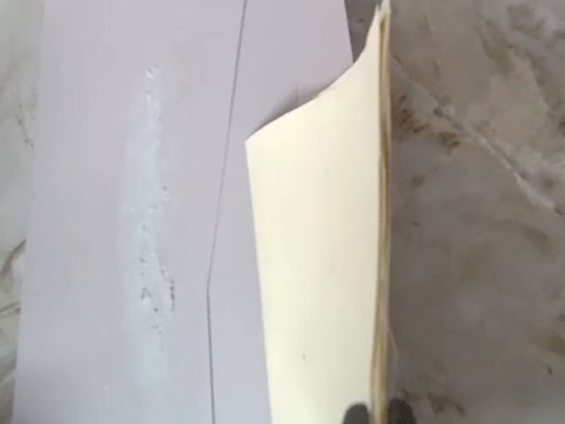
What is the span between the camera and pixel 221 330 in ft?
0.590

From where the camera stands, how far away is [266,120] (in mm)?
169

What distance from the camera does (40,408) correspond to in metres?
0.222

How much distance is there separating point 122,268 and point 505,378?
122mm

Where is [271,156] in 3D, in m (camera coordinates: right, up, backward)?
(-0.002, 0.015, -0.166)

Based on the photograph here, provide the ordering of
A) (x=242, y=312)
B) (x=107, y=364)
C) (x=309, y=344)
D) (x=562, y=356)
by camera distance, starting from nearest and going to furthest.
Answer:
1. (x=562, y=356)
2. (x=309, y=344)
3. (x=242, y=312)
4. (x=107, y=364)

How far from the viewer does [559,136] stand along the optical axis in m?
0.125

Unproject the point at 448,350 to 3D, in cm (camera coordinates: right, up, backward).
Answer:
(4.0, -3.0, -14.2)

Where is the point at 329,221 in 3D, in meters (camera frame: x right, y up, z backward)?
(0.013, -0.002, -0.149)

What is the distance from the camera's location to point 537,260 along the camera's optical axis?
12.9cm

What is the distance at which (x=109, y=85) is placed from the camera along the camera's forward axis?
0.205 metres

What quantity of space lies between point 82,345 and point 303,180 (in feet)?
0.325

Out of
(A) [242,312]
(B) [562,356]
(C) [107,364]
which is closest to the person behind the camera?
(B) [562,356]

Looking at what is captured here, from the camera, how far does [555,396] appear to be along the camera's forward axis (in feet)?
0.423

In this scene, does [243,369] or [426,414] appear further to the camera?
[243,369]

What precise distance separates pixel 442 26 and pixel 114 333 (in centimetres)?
13.6

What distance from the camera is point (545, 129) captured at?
0.126m

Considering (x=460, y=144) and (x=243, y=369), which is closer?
(x=460, y=144)

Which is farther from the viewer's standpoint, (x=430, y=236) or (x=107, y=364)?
(x=107, y=364)

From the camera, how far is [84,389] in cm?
21.1

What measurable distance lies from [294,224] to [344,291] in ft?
0.074

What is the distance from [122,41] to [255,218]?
78 mm

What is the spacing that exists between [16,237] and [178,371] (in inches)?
3.30
